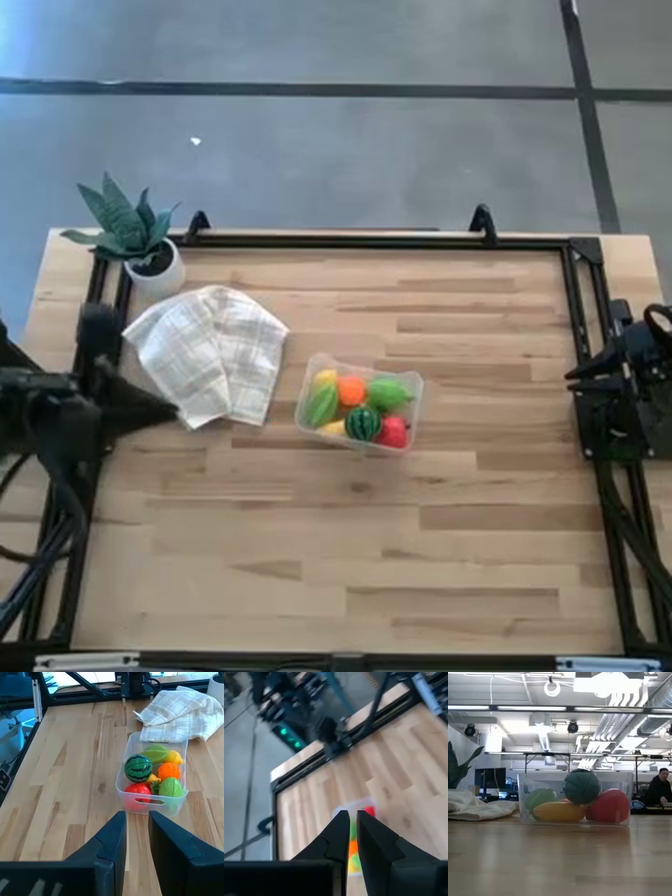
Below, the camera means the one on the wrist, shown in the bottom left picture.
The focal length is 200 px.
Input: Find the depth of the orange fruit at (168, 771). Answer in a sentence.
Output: The orange fruit at (168, 771) has a depth from the camera of 44.9 cm.
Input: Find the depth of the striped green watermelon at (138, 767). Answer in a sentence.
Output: The striped green watermelon at (138, 767) has a depth from the camera of 41.0 cm.
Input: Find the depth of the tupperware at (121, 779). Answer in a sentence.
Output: The tupperware at (121, 779) has a depth from the camera of 46.3 cm.
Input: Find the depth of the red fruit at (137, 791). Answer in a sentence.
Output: The red fruit at (137, 791) has a depth from the camera of 41.3 cm.
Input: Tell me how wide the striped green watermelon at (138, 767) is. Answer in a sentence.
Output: In reality, the striped green watermelon at (138, 767) is 5.8 cm wide.
